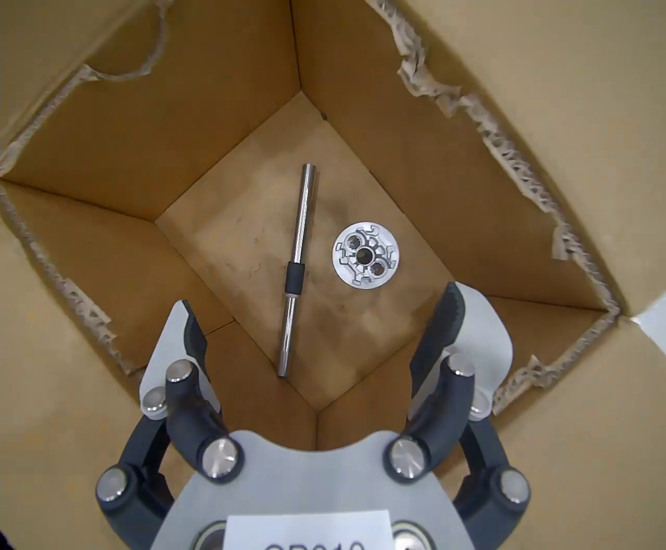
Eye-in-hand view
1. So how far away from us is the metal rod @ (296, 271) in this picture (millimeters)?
258 millimeters
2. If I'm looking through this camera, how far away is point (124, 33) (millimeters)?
116 millimeters
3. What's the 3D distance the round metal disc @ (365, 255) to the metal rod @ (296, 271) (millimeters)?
75 millimeters
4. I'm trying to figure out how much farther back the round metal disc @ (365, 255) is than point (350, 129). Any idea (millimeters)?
37 millimeters
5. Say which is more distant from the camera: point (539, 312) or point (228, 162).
point (228, 162)
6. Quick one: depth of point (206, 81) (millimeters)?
175 millimeters
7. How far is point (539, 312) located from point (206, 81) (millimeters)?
284 millimeters
